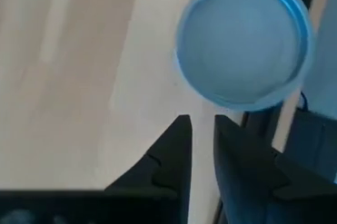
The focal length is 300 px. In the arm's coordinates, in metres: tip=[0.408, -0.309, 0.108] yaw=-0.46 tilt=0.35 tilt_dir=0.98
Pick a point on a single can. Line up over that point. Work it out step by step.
Single can: pixel (243, 41)
Going straight down, the gripper lands at: (176, 106)
Gap right in the image ≈ 0.026 m
Gap up in the image ≈ 0.038 m
Image right, in the arm's axes = (cos(yaw), sin(yaw)) = (cos(-0.46), sin(-0.46)) = (0.896, -0.444)
Image up, in the arm's axes = (-sin(yaw), cos(yaw)) = (0.444, 0.896)
Move = gap right * image right + gap up * image up = 0.026 * (0.896, -0.444) + 0.038 * (0.444, 0.896) = (0.040, 0.023) m
New position = tip + move = (0.408, -0.309) + (0.040, 0.023) = (0.448, -0.286) m
Length of the move = sqrt(0.040^2 + 0.023^2) = 0.046 m
Lined up to begin with (within 0.02 m)? 0.046 >= 0.02, so no
